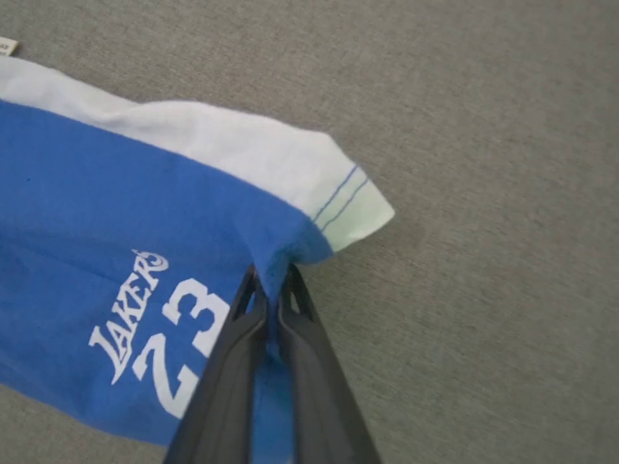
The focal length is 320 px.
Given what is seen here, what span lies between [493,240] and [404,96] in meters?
0.084

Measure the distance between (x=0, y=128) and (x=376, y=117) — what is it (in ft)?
0.613

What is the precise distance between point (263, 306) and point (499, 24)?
212 mm

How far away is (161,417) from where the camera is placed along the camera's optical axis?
0.363 feet

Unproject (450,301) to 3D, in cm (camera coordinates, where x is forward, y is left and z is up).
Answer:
(15.5, -6.4, -3.2)

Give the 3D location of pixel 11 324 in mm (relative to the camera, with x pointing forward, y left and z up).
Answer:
(124, 132, -41)

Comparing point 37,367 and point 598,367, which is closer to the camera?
point 37,367

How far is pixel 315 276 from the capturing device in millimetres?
150

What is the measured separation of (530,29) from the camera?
7.53 inches

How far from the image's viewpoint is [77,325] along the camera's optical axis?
125mm

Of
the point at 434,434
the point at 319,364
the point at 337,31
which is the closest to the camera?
the point at 319,364

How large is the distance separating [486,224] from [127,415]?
0.583ft

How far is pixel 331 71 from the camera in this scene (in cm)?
16.8

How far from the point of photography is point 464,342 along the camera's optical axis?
0.154 m

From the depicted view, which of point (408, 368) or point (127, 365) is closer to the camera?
point (127, 365)

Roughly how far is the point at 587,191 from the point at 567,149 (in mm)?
24

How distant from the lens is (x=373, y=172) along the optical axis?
160 mm

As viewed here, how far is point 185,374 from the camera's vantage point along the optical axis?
0.359ft

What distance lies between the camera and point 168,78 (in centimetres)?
15.6

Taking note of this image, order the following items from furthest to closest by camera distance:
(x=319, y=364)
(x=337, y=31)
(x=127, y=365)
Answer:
1. (x=337, y=31)
2. (x=127, y=365)
3. (x=319, y=364)

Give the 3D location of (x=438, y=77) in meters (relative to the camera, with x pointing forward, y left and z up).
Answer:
(0.175, -0.068, 0.082)

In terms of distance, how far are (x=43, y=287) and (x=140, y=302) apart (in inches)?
2.00

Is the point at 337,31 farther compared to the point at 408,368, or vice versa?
the point at 337,31
